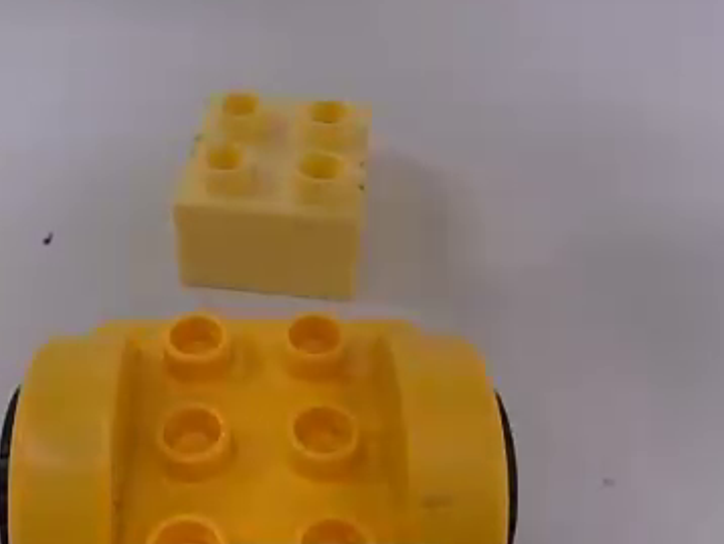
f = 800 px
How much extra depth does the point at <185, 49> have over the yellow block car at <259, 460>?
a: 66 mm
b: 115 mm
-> b
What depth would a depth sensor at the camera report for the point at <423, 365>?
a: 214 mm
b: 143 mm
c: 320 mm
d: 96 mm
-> d
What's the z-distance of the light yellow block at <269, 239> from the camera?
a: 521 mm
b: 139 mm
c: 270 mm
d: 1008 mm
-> b
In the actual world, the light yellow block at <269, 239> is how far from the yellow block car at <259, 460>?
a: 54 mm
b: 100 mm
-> a
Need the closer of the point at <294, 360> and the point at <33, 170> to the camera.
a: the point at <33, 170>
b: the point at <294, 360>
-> b
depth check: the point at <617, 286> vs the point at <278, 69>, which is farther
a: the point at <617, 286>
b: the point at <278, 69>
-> b
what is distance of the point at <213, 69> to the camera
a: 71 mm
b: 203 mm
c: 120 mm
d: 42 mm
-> b
